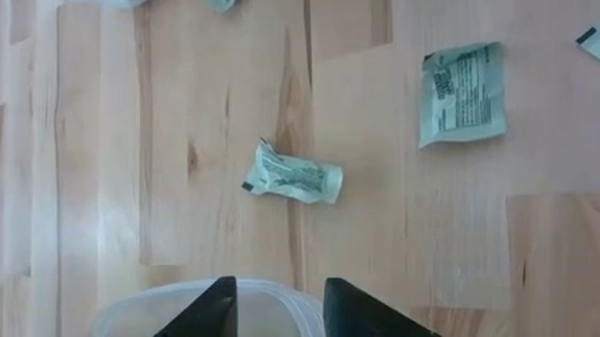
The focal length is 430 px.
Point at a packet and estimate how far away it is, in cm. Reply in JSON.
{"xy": [462, 108], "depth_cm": 19.0}
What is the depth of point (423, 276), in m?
0.198
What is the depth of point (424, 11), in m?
0.203
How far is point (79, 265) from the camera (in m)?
0.333
